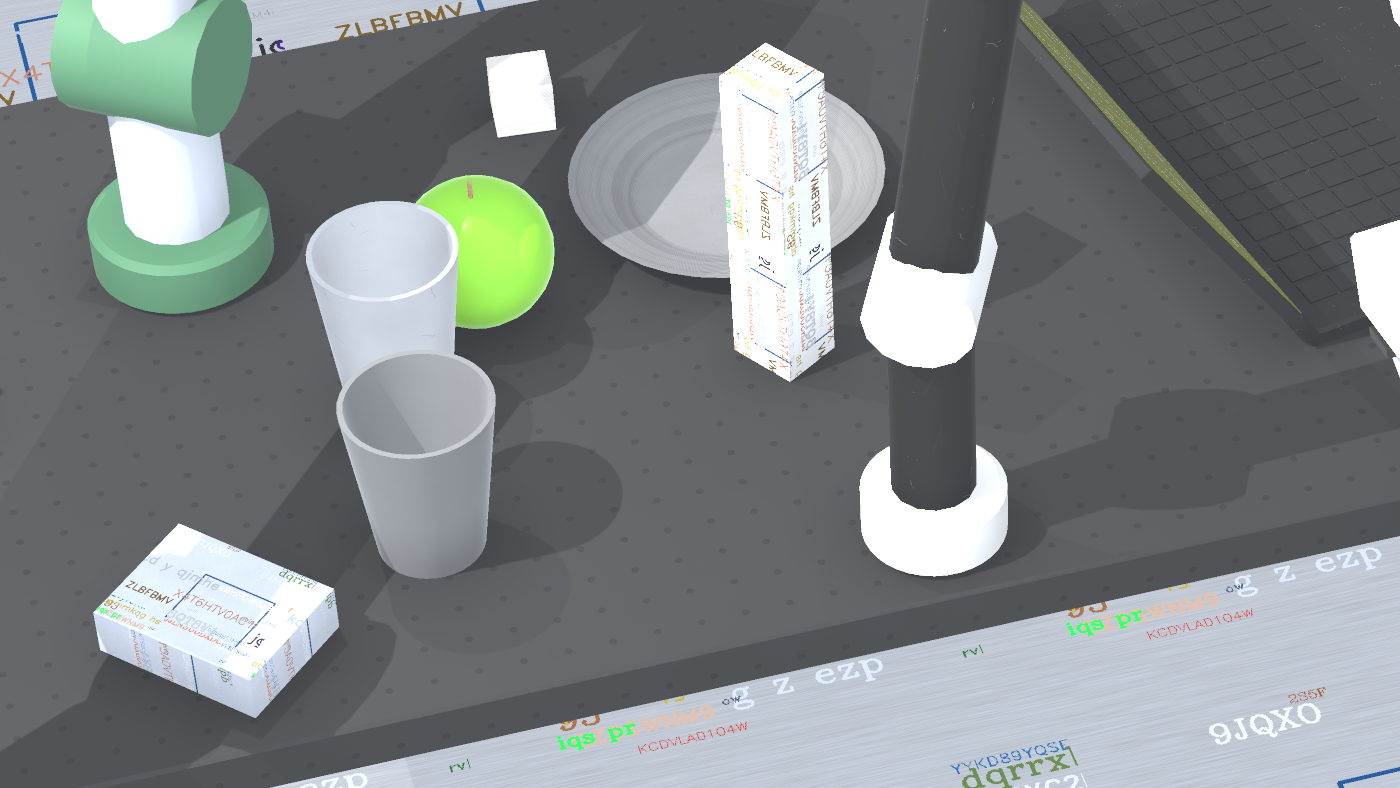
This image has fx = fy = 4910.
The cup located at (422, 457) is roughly 7 centimeters across.
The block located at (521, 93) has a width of 4 centimeters.
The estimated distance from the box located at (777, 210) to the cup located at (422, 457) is 23 centimeters.
